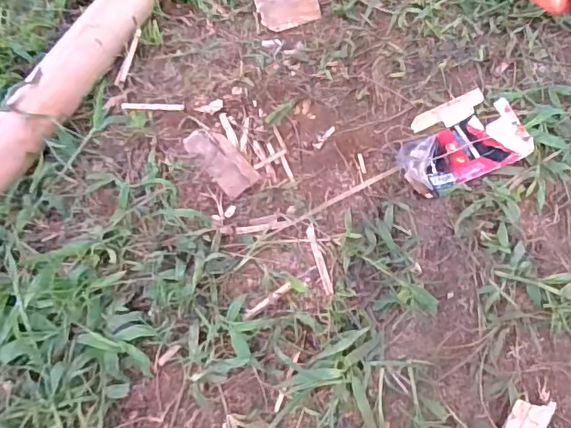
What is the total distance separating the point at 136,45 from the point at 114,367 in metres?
0.43

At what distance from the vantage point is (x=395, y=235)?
54.2 centimetres

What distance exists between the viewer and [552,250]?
498mm

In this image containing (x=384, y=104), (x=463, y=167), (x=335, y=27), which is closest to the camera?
(x=463, y=167)

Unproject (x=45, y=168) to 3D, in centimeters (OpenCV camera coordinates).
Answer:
(-27.1, -5.5, 65.9)

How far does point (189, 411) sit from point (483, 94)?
0.47 m

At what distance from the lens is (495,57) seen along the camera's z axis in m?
0.63

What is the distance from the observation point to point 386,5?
0.71 meters

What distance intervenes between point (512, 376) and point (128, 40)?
63.4 centimetres

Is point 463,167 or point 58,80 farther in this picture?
point 58,80

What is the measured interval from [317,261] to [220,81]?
288 millimetres

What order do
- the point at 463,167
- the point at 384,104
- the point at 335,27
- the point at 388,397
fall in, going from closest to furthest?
the point at 388,397 → the point at 463,167 → the point at 384,104 → the point at 335,27

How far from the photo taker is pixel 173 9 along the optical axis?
0.78 metres

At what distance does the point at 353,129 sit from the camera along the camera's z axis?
0.63 meters

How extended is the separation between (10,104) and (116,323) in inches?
11.66

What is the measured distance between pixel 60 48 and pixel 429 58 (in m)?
0.47

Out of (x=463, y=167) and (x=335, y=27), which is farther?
(x=335, y=27)

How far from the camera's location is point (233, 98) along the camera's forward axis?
682mm

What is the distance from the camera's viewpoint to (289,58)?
69.5 centimetres

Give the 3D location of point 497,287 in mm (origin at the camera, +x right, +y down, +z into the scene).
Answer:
(206, 72, 492)

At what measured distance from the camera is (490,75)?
62.1 centimetres

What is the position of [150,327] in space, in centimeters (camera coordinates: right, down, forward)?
(-12.7, 10.9, 54.5)
